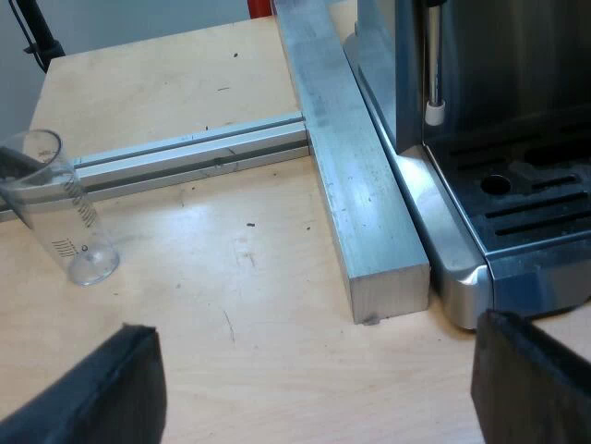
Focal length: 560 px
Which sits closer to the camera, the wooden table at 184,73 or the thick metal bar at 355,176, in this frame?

The thick metal bar

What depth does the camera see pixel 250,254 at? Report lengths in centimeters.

43.7 cm

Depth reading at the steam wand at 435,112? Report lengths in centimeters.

38.0 cm

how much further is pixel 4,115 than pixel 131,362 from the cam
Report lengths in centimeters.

87.4 cm

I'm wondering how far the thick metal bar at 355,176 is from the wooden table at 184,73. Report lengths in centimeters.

31.7 cm

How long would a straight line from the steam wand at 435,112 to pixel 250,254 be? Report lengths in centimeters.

17.3 cm

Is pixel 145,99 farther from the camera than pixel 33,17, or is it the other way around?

Pixel 33,17

